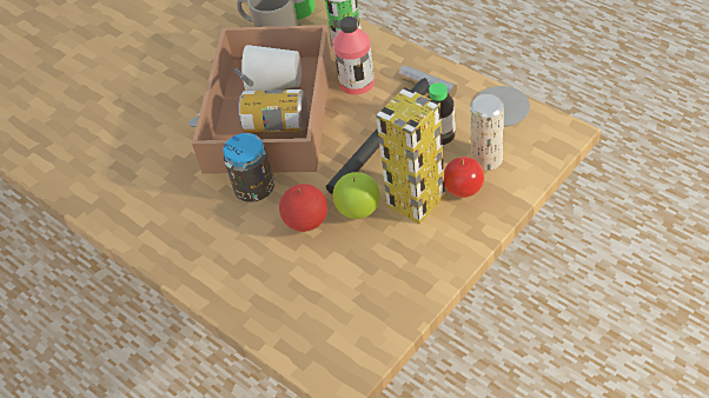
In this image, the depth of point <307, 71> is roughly 1.8 metres.
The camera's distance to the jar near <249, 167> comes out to 1.5 metres.
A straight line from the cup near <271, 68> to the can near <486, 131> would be 0.4 metres long.
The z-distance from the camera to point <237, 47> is 1.8 metres.
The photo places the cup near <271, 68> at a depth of 1.7 metres.
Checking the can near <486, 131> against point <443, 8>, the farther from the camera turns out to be point <443, 8>.
